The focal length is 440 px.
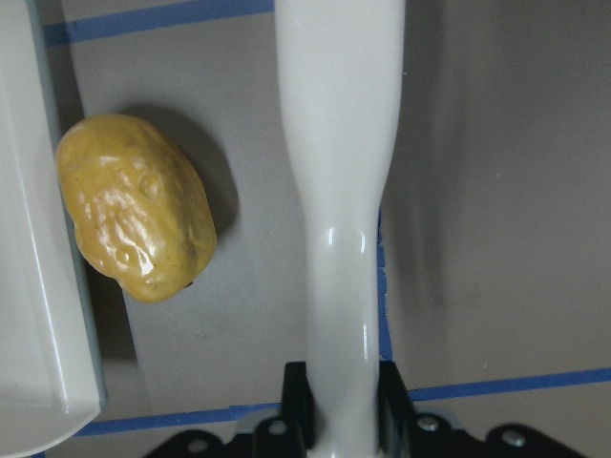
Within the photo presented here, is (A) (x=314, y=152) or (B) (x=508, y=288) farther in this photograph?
(B) (x=508, y=288)

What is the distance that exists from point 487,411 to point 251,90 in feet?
0.814

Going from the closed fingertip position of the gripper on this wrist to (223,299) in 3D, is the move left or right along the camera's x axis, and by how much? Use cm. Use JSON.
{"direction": "left", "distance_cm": 6.3}

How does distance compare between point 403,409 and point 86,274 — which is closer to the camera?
point 403,409

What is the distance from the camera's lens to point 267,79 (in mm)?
228

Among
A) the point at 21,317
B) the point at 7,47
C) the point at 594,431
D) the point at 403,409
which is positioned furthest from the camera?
the point at 594,431

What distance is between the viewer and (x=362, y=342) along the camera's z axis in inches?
5.31

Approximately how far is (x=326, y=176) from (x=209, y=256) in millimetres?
115

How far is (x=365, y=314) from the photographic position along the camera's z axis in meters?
0.136

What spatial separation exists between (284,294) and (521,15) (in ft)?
0.639

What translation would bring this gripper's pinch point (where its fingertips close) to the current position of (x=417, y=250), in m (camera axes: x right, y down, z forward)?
(0.051, -0.046, 0.096)

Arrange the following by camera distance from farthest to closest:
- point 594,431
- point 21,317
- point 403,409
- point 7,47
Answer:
point 594,431 → point 21,317 → point 7,47 → point 403,409

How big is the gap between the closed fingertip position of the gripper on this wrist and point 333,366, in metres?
0.030

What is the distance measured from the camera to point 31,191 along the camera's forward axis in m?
0.239

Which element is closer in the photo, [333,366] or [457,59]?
[333,366]

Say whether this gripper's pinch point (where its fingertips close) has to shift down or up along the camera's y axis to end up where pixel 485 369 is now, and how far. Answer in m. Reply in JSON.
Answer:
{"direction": "down", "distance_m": 0.031}

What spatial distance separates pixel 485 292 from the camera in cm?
26.3

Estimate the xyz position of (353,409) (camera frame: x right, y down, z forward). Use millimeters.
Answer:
(13, 56, 135)

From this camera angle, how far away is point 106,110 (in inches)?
9.16

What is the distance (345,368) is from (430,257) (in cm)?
13.8

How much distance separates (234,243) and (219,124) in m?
0.068

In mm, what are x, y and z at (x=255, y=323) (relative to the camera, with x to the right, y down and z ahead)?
(-34, 60, 271)

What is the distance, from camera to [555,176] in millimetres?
242

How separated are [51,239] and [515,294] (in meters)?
0.269

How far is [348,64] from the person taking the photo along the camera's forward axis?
0.421 feet

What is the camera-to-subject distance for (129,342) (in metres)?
0.276

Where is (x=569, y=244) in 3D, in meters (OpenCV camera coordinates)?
(0.149, 0.011, 0.254)
